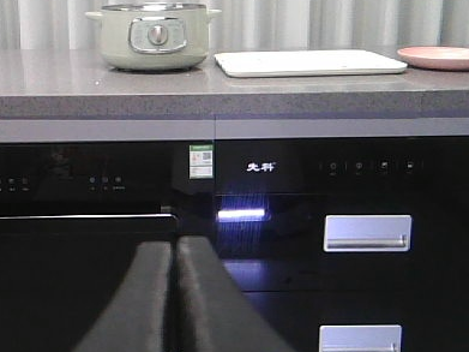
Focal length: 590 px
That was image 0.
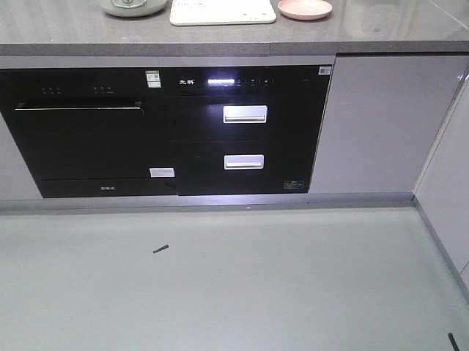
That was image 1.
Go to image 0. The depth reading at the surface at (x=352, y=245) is 3.9 feet.
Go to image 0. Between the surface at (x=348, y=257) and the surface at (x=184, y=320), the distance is 3.8 feet.
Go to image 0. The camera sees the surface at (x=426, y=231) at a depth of 4.0 feet.
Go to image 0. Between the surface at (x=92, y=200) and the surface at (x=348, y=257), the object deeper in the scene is the surface at (x=348, y=257).
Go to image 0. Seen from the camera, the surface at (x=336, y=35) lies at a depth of 5.6 feet.
